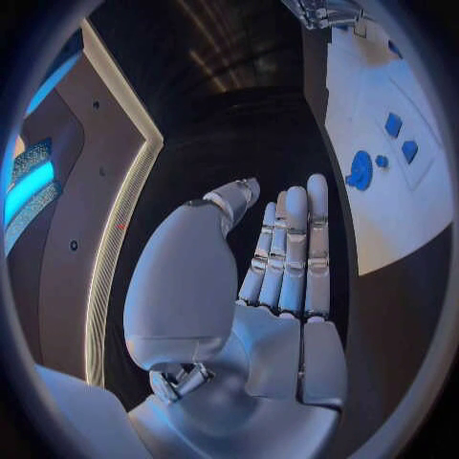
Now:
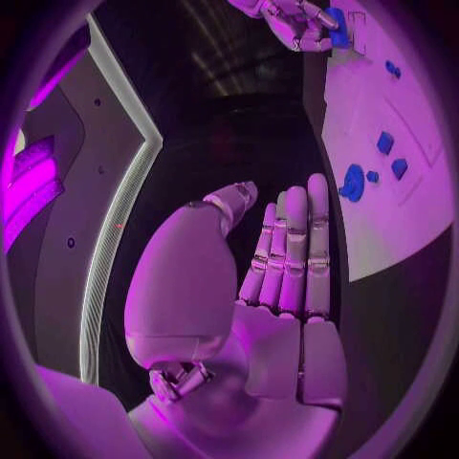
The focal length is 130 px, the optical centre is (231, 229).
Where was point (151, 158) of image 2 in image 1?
[152, 158]
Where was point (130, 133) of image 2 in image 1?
[130, 134]
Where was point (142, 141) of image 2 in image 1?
[142, 141]
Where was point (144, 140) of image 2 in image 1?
[145, 140]
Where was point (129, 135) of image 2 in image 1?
[129, 136]
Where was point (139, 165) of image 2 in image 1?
[140, 166]
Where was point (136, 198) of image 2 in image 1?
[137, 198]
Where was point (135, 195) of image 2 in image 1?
[136, 196]
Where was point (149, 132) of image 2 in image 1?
[149, 132]
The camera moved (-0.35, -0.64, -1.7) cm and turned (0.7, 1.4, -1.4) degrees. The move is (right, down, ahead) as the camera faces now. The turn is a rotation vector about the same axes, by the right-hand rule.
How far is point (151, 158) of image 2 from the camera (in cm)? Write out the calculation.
Match in image 1: (152, 158)
Lens distortion: too large to triangulate
Depth ~ 153.1 cm
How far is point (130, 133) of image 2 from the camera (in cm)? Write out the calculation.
Match in image 1: (130, 134)
Lens distortion: too large to triangulate
Depth ~ 118.0 cm
